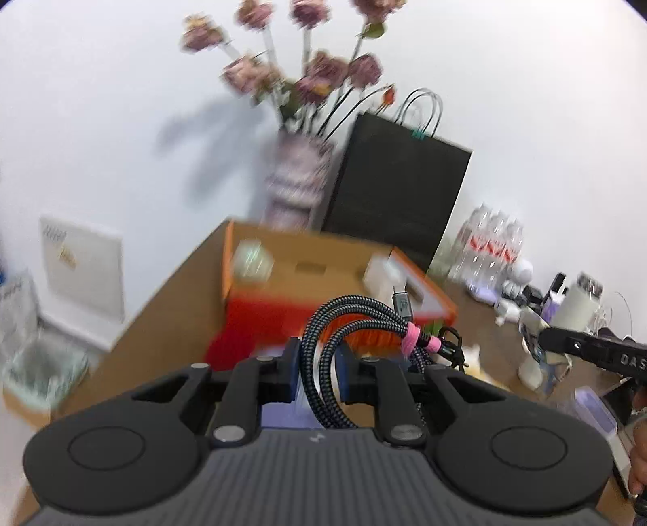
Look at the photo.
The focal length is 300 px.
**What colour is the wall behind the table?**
The wall is white.

**Depth of the black paper bag near x=400, y=190 from the viewer? Roughly is fine.**
Approximately 61 centimetres.

**Distance from camera: which is greater, the open orange cardboard box near x=336, y=263 or the spot at x=351, y=382?**
the open orange cardboard box near x=336, y=263

**Find the distance between the spot at x=157, y=221 and the camera. Roughly is fine.**
The spot at x=157, y=221 sits about 75 centimetres away.

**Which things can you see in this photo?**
There is a vase of flowers, a paper bag, an open box, a coiled cable, some plastic bottles, a waste bin and a black gripper.

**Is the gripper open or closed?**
The gripper looks open, with its two jaws apart and a coiled cable between them.

